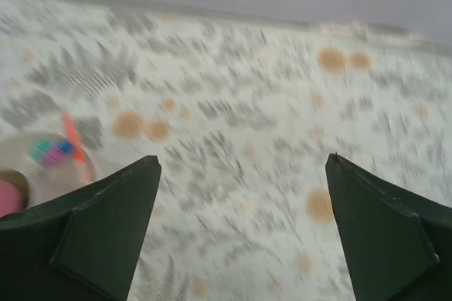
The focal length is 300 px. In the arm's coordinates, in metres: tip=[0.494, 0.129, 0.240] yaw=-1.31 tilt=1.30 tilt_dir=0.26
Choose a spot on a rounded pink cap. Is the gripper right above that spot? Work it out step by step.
Rounded pink cap: at (10, 201)
Spot straight below the gripper: (247, 217)
Error right in the picture ≈ -0.203 m
Error up in the picture ≈ 0.001 m
Picture right, in the arm's axes = (cos(yaw), sin(yaw)) = (cos(-1.31), sin(-1.31)) = (0.258, -0.966)
Picture up, in the arm's axes = (-sin(yaw), cos(yaw)) = (0.966, 0.258)
Move = error right × picture right + error up × picture up = -0.203 × (0.258, -0.966) + 0.001 × (0.966, 0.258) = (-0.051, 0.196) m
New position = tip + move = (0.494, 0.129) + (-0.051, 0.196) = (0.443, 0.325) m
Distance to move = √((-0.051)² + 0.196²) = 0.203 m
Lined up (within 0.02 m)? 0.203 ≥ 0.02, so no
